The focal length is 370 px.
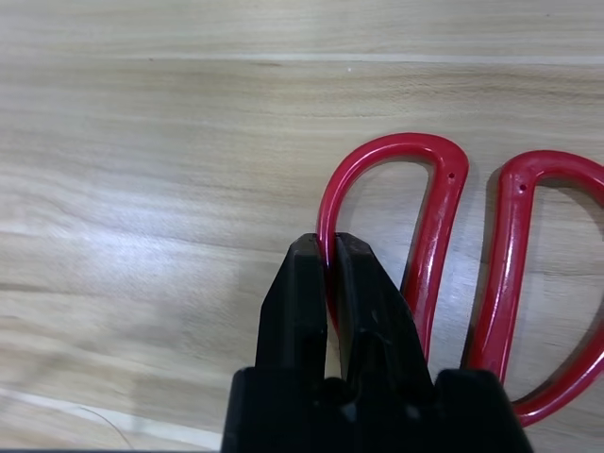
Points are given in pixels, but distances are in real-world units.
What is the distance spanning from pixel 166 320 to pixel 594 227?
0.453ft

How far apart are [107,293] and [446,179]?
122 mm

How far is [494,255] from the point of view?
11.1cm

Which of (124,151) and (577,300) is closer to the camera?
(577,300)

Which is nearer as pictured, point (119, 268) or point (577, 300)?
point (577, 300)

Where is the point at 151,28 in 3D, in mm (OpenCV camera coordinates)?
(-61, -81, 152)

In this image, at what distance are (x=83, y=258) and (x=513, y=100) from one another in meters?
0.160

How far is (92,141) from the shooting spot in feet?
0.483

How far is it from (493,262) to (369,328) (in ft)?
0.184

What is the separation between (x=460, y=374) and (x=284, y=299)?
0.134 feet

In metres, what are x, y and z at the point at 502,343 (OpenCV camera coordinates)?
(0.057, 0.033, 0.105)

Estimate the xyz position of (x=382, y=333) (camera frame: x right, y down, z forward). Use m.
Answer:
(0.017, 0.022, 0.076)

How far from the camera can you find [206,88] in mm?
142

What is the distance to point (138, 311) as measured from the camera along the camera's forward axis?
13.0 centimetres

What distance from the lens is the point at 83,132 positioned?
0.149 metres

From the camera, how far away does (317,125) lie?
13.1cm

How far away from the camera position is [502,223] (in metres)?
0.111

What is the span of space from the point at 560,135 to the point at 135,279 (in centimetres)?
14.9

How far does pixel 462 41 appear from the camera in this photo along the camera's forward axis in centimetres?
12.8

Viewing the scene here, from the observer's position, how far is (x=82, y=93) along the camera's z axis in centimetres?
15.2
